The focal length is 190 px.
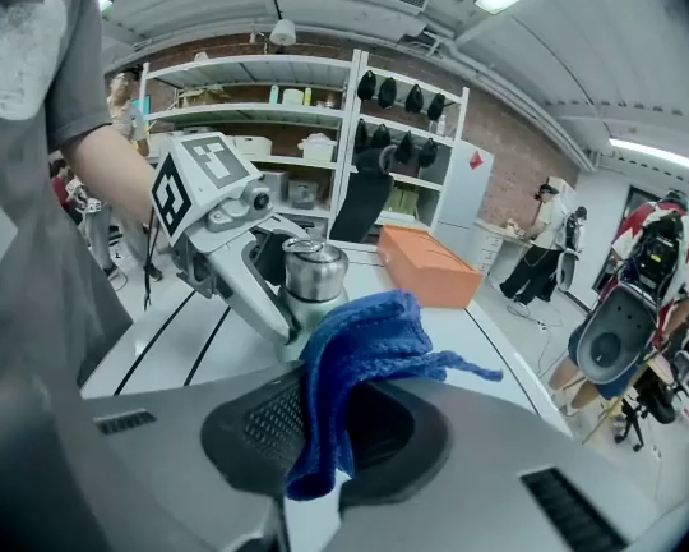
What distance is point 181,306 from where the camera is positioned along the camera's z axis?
0.24 meters

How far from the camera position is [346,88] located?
4.970 feet

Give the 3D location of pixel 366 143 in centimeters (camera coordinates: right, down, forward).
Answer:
(18.9, -106.3, 136.1)

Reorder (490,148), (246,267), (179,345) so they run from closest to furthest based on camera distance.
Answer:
(246,267) → (179,345) → (490,148)

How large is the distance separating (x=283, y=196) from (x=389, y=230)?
1509 mm

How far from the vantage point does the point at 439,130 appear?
1.42m

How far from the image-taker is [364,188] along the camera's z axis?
98.2cm

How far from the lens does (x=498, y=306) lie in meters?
1.96

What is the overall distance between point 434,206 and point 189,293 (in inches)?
79.78

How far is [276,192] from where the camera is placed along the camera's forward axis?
5.108 ft

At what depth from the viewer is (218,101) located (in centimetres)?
117.3

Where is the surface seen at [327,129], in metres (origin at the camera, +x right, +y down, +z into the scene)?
(-0.176, -1.598, 1.786)

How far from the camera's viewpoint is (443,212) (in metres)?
1.82

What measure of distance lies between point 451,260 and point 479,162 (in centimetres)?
198.1

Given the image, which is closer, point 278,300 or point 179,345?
point 278,300

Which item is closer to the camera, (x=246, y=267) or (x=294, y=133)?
(x=246, y=267)

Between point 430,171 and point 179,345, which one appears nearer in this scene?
point 179,345

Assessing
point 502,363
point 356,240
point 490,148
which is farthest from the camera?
point 490,148

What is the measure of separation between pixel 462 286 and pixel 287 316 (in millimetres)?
323

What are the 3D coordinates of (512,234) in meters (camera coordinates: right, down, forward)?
(2.502, -0.587, 2.332)

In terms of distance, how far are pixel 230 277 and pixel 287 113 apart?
71.74 inches

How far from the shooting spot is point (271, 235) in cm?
19.3

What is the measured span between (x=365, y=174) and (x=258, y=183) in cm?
95.1
